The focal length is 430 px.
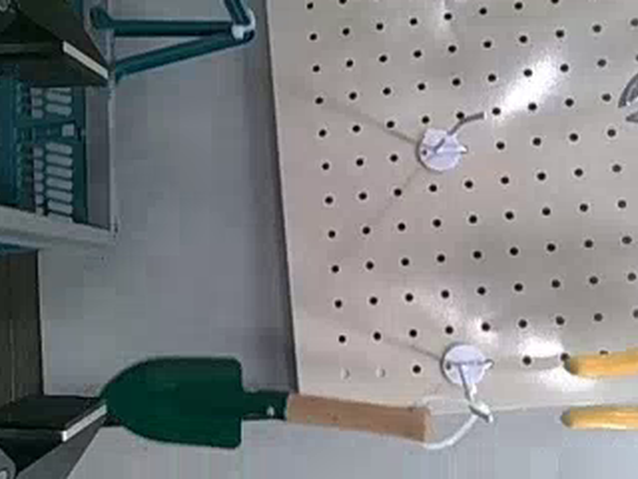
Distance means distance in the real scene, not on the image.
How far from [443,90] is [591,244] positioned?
0.563 feet

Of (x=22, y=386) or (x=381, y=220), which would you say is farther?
(x=22, y=386)

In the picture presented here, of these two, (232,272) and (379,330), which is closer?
(379,330)

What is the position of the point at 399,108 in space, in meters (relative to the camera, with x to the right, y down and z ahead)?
(0.068, -0.110, 0.364)

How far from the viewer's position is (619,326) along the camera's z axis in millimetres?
335

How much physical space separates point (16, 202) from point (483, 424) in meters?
0.410

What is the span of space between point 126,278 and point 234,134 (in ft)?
0.564

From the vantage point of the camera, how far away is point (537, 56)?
0.355 meters

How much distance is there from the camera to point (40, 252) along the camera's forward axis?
42.4cm

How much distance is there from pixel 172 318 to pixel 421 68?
0.315 meters

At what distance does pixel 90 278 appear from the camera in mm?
415

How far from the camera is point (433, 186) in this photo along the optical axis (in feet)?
1.176

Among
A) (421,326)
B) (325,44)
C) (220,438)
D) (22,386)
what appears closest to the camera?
(220,438)

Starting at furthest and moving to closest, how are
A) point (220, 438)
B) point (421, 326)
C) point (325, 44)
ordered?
point (325, 44)
point (421, 326)
point (220, 438)

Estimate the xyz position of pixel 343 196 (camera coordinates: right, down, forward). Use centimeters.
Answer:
(2.1, -3.6, 36.4)

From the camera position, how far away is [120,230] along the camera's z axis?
1.362 ft

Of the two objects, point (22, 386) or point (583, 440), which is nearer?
point (583, 440)

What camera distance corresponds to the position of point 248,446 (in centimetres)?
38.4

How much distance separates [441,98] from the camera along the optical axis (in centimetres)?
36.1

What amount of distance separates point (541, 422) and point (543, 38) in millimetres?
321

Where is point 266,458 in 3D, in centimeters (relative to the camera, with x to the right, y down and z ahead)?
(-4.7, 19.6, 38.3)

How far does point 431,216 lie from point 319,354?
146 mm

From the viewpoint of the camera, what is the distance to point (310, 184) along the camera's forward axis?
36.8cm
